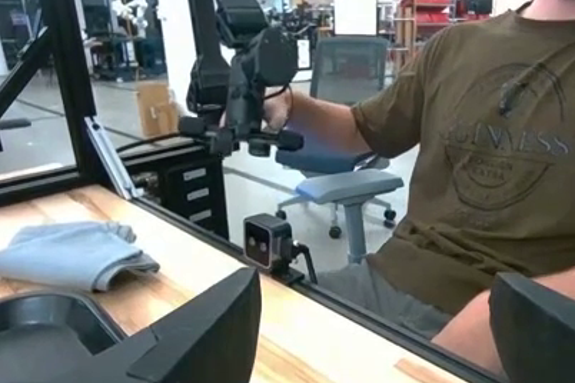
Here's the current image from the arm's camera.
> Please say distance from gripper finger tip until the tray @ (0, 332). [cm] Roughly is fine.
40cm away.
